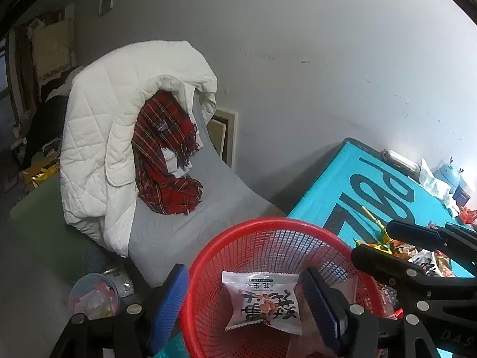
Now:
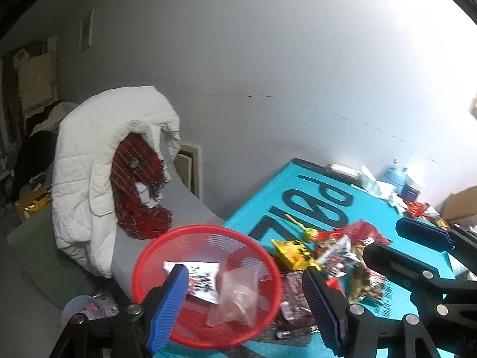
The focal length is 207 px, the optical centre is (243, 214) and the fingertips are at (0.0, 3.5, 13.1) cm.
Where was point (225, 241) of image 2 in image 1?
[302, 239]
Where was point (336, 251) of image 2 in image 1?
[419, 260]
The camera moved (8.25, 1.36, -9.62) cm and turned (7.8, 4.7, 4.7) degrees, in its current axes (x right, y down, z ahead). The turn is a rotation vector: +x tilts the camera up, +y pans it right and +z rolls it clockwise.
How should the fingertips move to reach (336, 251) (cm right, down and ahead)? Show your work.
Same point in image 1: (419, 260)
Lens distortion: too large to triangulate
Depth by eye ≈ 31.0 cm
Right of the camera ≈ 15.1 cm
Down from the camera ≈ 6.0 cm
From the fingertips = (right, down, depth) - fingertips = (15.1, 6.0, 31.0) - (0.0, 3.5, 13.1) = (15.1, 2.5, 17.9) cm
Is that point where the fingertips would close? no
